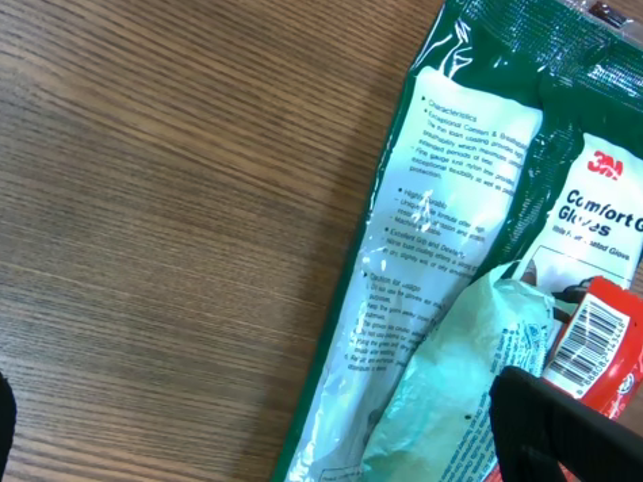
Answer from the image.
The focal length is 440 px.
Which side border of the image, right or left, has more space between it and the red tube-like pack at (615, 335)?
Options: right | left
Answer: left
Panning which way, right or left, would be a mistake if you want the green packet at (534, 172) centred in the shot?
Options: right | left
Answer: left
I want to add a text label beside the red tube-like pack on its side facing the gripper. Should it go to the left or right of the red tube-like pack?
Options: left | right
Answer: left
